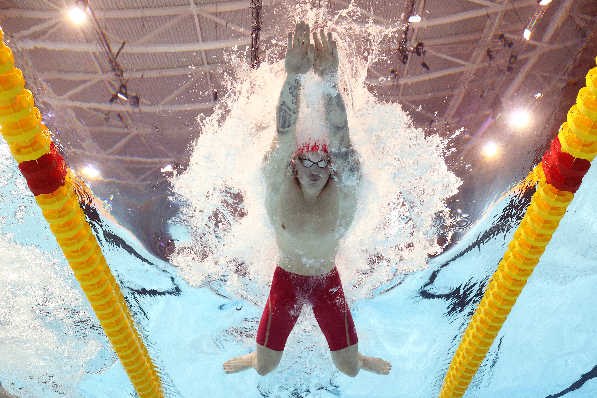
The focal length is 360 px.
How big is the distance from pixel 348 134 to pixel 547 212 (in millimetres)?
1249

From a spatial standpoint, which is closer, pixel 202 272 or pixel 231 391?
pixel 202 272

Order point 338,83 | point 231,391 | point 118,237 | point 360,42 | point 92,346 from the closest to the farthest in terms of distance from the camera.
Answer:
point 338,83 → point 360,42 → point 118,237 → point 92,346 → point 231,391

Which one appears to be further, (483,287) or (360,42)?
(483,287)

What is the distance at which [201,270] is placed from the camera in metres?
4.02

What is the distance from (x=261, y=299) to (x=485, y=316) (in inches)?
98.9

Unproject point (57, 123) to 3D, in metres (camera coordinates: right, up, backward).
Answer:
(-1.94, 0.60, -2.86)

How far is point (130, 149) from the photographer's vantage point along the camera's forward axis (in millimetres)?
3543

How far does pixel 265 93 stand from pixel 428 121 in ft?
5.20

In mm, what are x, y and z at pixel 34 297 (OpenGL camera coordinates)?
(-2705, -1005, -3645)

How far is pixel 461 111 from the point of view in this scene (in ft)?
11.3

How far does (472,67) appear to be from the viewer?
3301 mm

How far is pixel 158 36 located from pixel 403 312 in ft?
13.5

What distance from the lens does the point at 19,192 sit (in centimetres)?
294

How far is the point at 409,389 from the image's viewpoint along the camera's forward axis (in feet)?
15.7

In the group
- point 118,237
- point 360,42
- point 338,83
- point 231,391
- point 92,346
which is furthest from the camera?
point 231,391

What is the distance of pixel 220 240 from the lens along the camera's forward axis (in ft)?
12.5

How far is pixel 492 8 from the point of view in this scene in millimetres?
3008

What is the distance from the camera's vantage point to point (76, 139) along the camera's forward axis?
3.04m

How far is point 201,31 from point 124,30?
65 centimetres

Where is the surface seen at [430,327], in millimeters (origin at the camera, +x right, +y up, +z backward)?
(1641, -1599, -4418)

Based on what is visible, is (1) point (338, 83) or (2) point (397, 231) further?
(2) point (397, 231)

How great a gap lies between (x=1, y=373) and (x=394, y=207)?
16.6 feet
